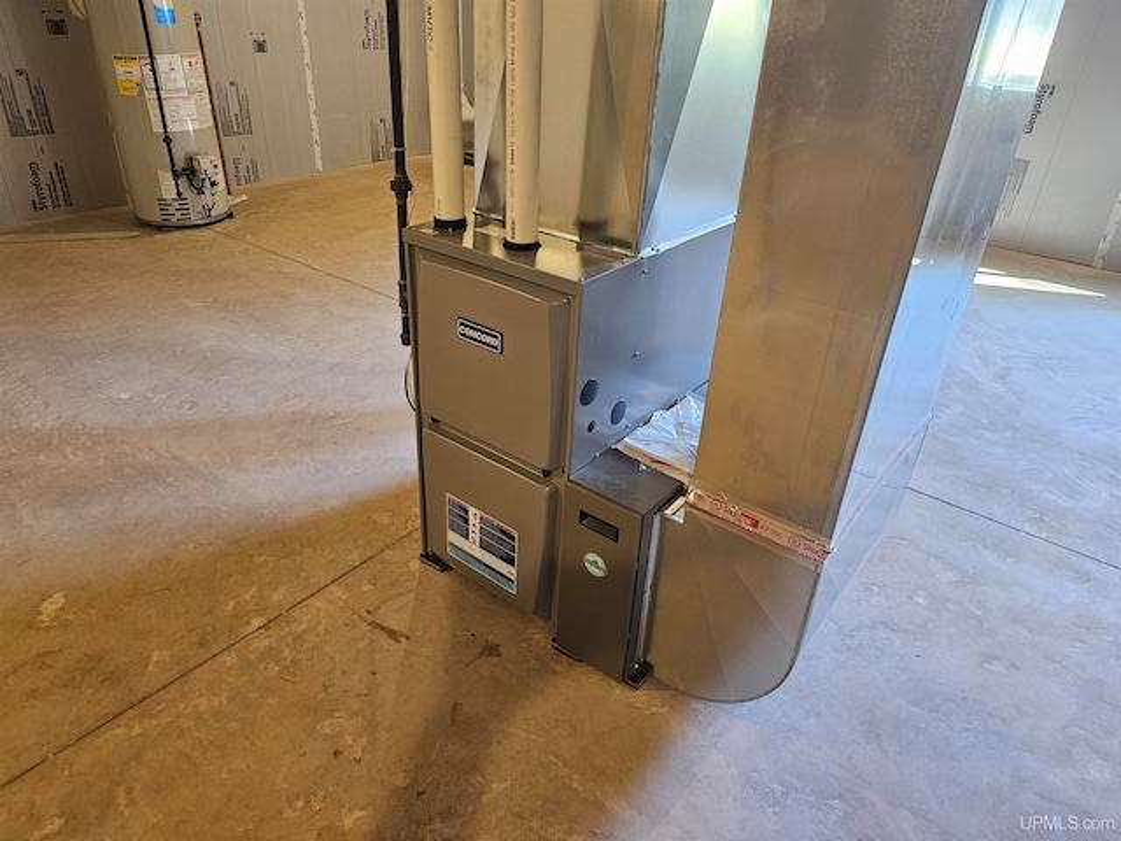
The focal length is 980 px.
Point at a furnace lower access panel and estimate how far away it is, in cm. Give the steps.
Position in the image: (491, 521)
Edge pixels: (424, 431), (550, 605)
Apparent size = sqrt((550 - 424)**2 + (605 - 431)**2) = 215 px
True size ~ 47.4 cm
Depth = focal length * true size / apparent size = 980 * 47.4 / 215 = 216.1 cm
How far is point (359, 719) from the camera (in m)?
1.999
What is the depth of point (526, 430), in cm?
196.8
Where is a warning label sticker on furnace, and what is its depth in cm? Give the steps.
Position in the image: (482, 544)
Edge pixels: (447, 494), (515, 591)
Apparent size = sqrt((515 - 447)**2 + (591 - 494)**2) = 118 px
True size ~ 26.7 cm
Depth = focal length * true size / apparent size = 980 * 26.7 / 118 = 221.7 cm
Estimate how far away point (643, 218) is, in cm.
189.7
